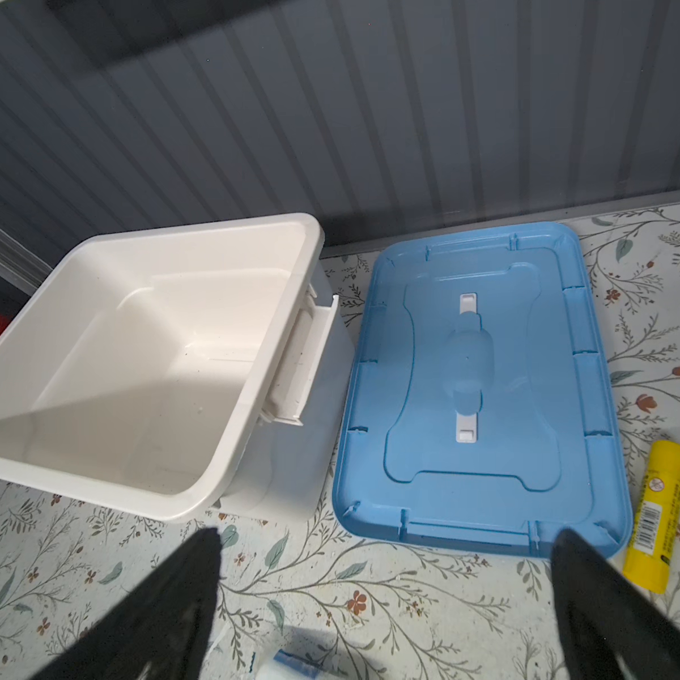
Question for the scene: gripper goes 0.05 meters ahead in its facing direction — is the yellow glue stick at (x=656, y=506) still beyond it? yes
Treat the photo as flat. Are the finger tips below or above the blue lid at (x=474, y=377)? below
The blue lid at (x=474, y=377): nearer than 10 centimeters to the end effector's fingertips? no
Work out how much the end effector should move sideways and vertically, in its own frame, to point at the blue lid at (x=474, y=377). 0.093 meters right; 0.124 meters down
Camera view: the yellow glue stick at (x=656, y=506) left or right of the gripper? right
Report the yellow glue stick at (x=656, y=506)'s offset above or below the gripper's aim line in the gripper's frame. 0.136 meters down
